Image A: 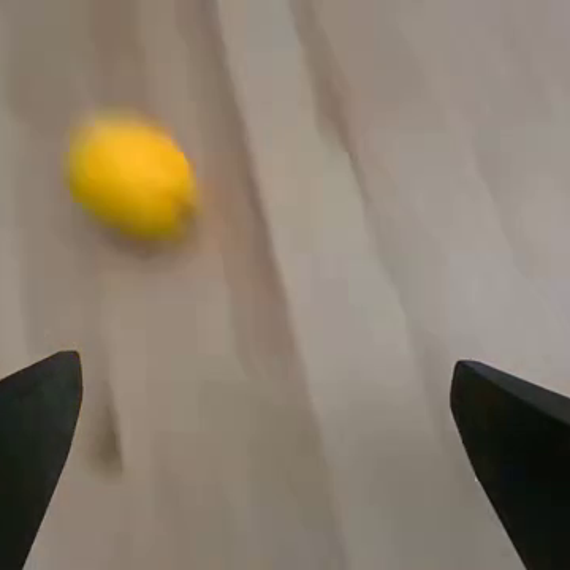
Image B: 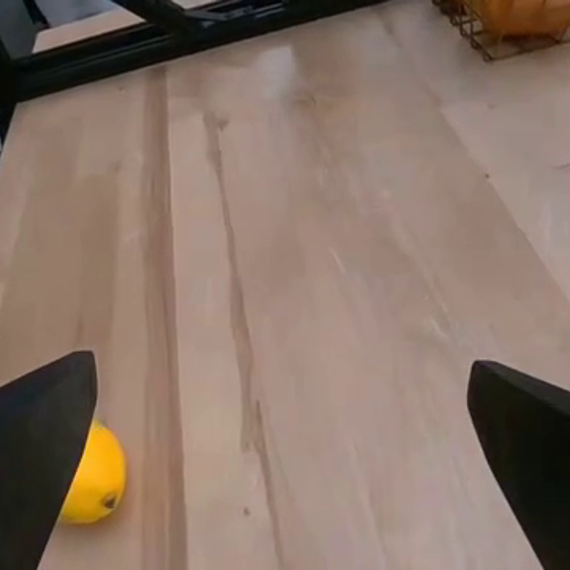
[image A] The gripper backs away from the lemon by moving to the right.
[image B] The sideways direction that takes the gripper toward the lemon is left.
